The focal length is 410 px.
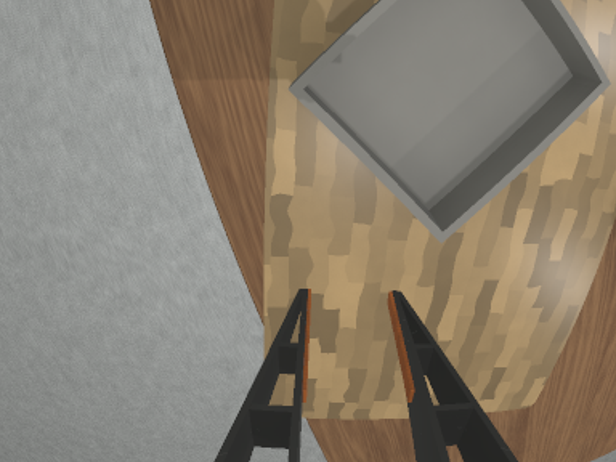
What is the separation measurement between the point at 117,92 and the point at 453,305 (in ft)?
3.74

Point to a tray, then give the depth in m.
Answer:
(456, 77), 0.277 m

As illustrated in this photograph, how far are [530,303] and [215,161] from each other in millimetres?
331

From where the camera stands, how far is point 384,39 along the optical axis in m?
0.27

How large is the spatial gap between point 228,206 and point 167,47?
13.6 cm

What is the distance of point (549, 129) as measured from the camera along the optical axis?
0.26 m

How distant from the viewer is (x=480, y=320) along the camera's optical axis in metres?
0.38

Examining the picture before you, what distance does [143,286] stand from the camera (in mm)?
1406

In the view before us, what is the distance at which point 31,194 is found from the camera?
1.25 metres

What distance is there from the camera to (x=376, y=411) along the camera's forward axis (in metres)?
0.44

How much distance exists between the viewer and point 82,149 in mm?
1186

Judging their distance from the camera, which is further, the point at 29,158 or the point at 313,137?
the point at 29,158

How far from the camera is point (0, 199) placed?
1.26 meters

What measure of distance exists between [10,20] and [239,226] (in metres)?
1.33

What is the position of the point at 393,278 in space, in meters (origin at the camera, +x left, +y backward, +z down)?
(-0.076, -0.357, 0.042)

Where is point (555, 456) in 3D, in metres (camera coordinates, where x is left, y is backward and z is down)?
(-0.398, -0.514, 0.376)
